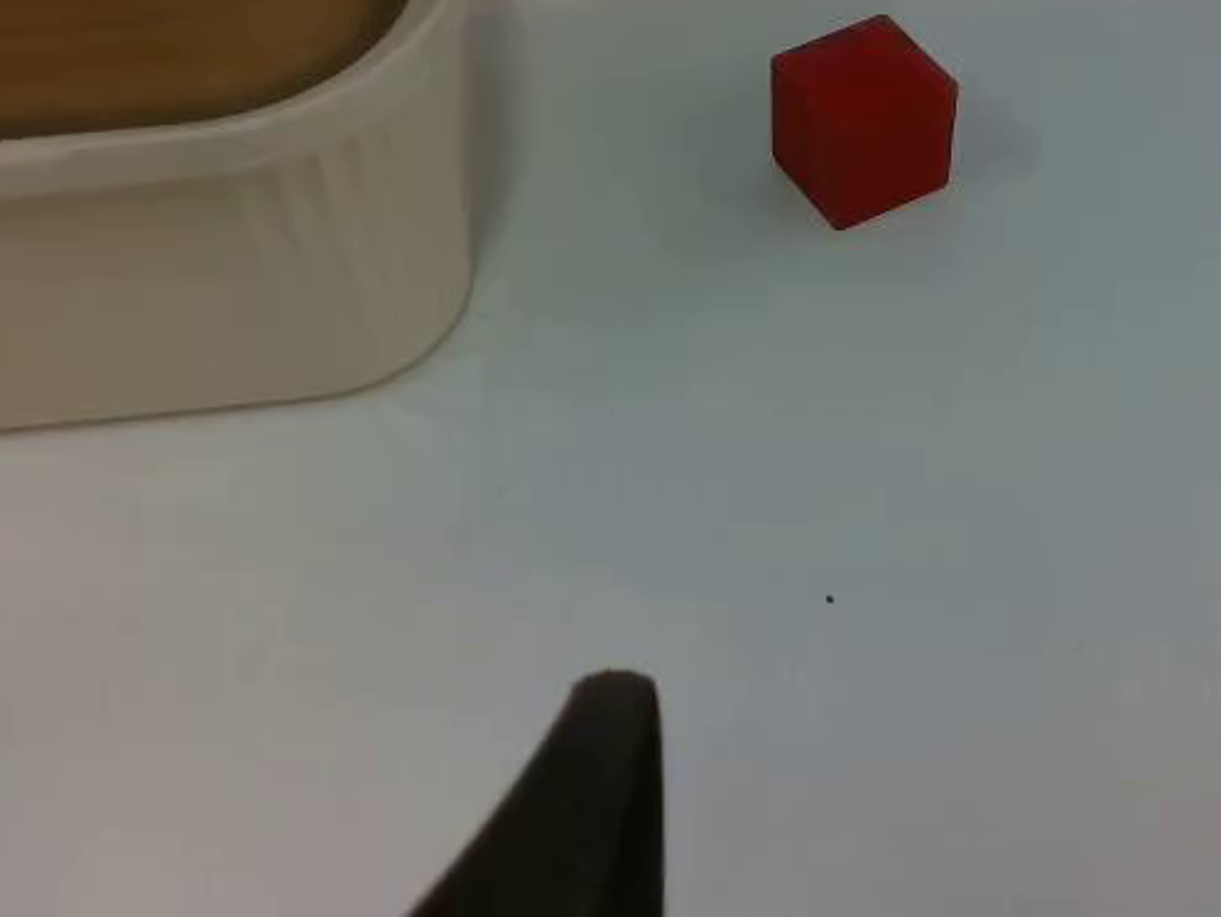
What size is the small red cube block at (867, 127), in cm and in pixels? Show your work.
Real span ≈ 6.9 cm
Edges: (829, 32), (900, 207)
Span in the image = √((900 - 829)² + (207 - 32)²) = 189 px
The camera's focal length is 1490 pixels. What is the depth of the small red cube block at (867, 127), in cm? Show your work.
Depth = focal length · real span / span in the image = 1490 · 6.9 / 189 = 54.4 cm
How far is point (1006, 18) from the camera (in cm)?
63.2
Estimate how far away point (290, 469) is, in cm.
48.9
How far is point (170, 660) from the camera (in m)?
0.445
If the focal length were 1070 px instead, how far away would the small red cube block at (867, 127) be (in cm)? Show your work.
Depth = focal length · real span / span in the image = 1070 · 6.9 / 189 = 39.1 cm
